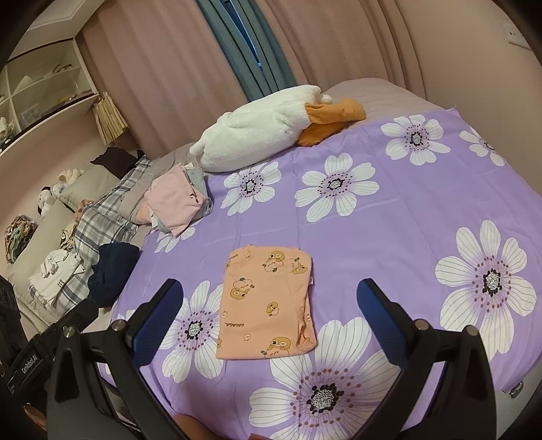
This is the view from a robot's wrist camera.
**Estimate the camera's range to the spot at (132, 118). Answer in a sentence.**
The z-distance from the camera to the spot at (132, 118) is 131.7cm.

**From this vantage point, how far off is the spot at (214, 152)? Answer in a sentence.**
The camera depth at the spot at (214, 152) is 69.5cm.

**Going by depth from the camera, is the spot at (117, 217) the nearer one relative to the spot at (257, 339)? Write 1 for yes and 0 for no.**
0

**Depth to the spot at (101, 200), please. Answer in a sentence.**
In this image, the depth of the spot at (101, 200) is roughly 99.0cm.

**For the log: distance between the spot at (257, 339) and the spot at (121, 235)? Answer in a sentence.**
distance from the spot at (257, 339) to the spot at (121, 235) is roughly 96.5cm

